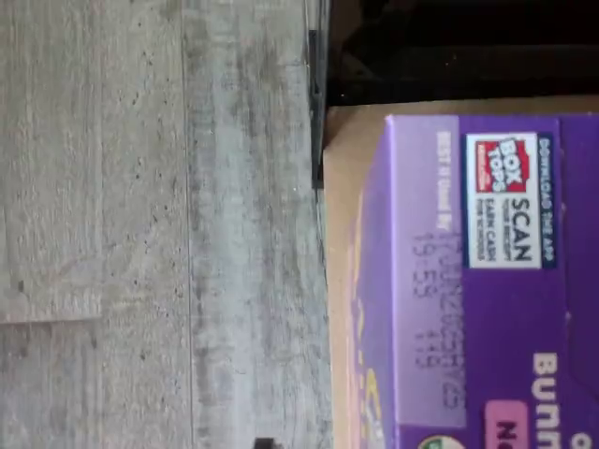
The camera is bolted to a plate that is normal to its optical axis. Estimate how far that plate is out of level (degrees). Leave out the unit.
8

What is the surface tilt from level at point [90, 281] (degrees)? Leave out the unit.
0

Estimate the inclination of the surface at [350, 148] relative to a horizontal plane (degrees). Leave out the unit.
4

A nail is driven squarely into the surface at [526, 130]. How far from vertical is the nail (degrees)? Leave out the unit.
6

